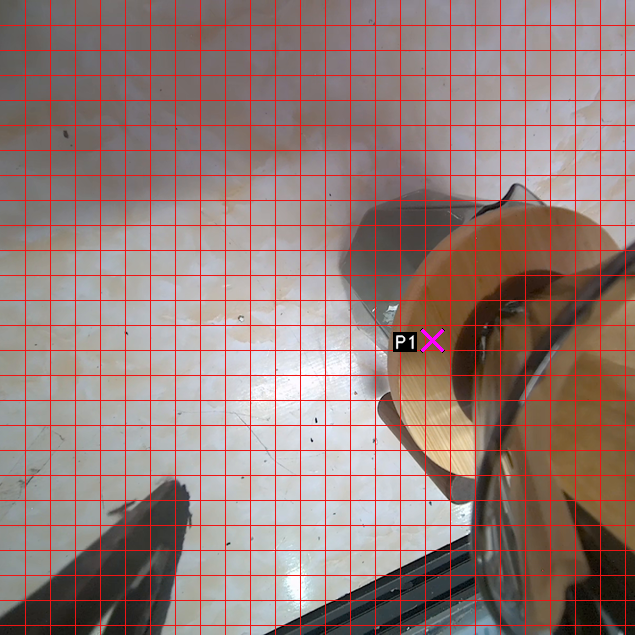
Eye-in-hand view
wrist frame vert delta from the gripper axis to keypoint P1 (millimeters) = up by 23
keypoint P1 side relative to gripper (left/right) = right
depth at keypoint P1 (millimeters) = 120
